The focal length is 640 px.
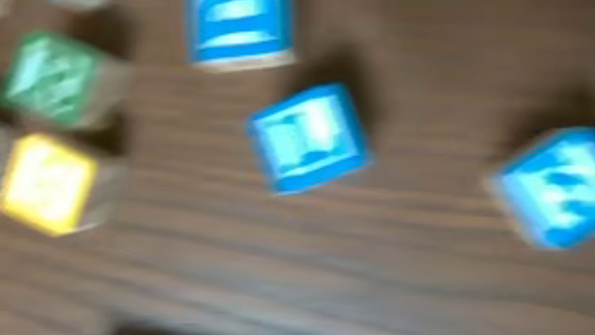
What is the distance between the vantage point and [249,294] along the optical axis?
258 mm

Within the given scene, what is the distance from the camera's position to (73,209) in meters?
0.24

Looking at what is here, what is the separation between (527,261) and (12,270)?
214 mm

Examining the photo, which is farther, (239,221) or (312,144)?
(239,221)

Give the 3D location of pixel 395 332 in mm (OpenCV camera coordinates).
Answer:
(38, 65, 250)

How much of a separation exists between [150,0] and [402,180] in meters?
0.12

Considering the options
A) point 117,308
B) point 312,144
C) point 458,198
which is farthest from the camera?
point 117,308

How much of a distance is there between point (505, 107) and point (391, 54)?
0.05 metres

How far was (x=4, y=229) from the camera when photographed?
273mm

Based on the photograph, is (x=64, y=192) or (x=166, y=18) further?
(x=166, y=18)

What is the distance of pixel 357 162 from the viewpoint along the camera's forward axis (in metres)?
0.22

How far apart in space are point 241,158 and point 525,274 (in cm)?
11.7

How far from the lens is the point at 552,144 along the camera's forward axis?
0.21 metres

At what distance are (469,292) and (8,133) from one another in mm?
199

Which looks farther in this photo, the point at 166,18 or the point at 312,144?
the point at 166,18

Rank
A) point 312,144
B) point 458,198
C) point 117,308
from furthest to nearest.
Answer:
point 117,308, point 458,198, point 312,144

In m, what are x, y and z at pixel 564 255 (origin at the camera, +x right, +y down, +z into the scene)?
(0.098, 0.033, 0.240)

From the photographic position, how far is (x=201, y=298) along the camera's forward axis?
0.26m

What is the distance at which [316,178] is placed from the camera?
0.22 m

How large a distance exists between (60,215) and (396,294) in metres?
0.13

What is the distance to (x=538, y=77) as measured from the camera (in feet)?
0.79

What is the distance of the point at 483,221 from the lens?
0.801ft

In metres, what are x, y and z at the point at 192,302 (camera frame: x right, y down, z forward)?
(-0.044, 0.056, 0.261)
